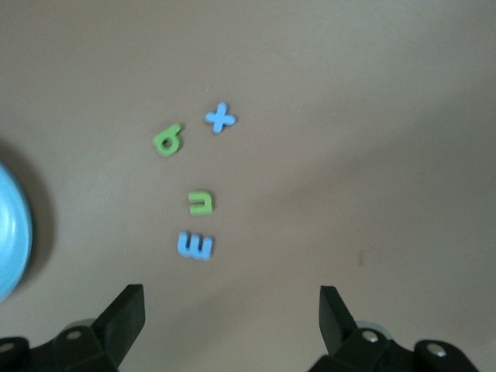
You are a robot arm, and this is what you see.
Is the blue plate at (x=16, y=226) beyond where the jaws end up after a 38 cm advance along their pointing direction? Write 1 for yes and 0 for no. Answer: 0
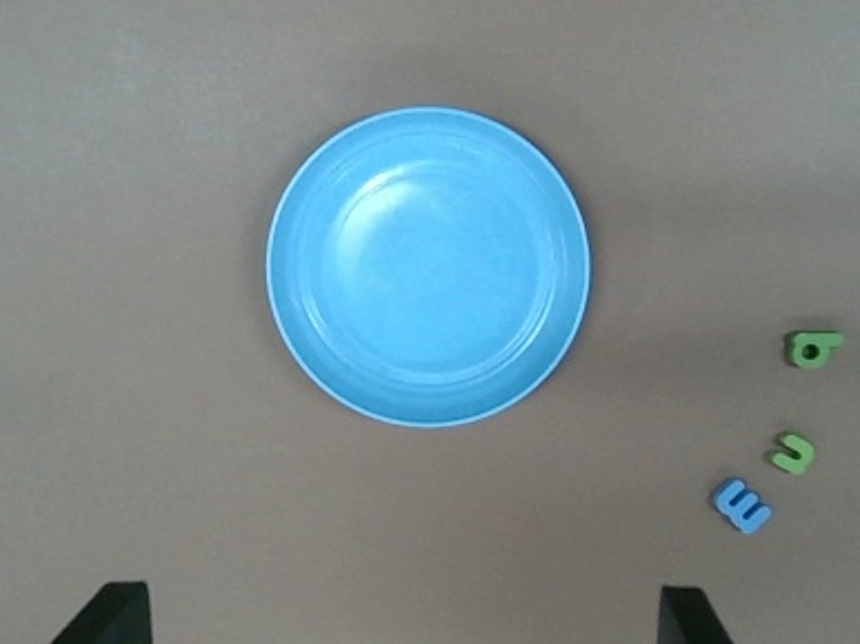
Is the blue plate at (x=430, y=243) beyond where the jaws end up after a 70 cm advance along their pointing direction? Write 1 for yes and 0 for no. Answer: 0
